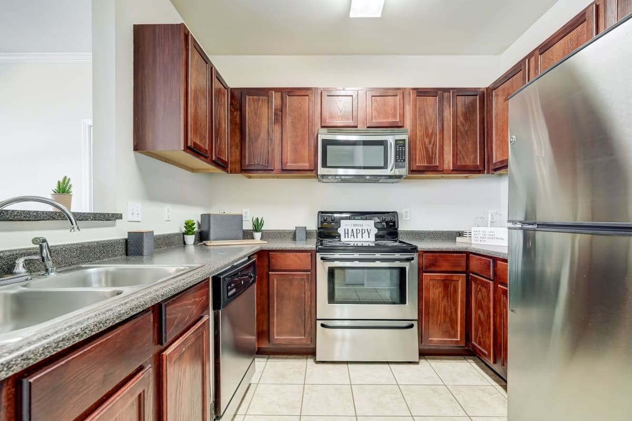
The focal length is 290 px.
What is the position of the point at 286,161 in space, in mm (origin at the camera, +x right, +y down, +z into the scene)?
(-247, -416, 2439)

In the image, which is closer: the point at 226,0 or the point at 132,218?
the point at 132,218

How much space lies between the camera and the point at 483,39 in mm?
2486

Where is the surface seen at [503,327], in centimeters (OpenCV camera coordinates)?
(116, 73, 180)

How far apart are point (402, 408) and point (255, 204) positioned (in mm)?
1963

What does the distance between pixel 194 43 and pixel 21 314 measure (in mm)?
1574

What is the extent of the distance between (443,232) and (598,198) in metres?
1.92

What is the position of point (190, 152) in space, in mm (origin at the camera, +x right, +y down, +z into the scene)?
(-735, -338, 1690)

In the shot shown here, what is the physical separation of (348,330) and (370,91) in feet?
6.27

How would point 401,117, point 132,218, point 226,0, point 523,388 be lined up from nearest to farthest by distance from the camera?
point 523,388
point 132,218
point 226,0
point 401,117

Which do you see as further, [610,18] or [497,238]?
[497,238]

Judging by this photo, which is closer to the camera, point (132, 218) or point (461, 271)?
point (132, 218)

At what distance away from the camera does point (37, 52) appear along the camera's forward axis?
2510mm

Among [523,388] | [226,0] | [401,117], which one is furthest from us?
[401,117]

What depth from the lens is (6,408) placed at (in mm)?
463

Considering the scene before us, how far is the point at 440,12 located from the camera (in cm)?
215

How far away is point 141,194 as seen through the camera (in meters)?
1.71

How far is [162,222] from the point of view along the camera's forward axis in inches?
76.7

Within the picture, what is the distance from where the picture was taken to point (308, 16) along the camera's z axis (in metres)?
2.17

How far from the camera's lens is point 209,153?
1.96m

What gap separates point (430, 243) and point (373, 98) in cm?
130

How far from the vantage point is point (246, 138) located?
245 cm

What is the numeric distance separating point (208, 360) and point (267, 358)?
1054mm
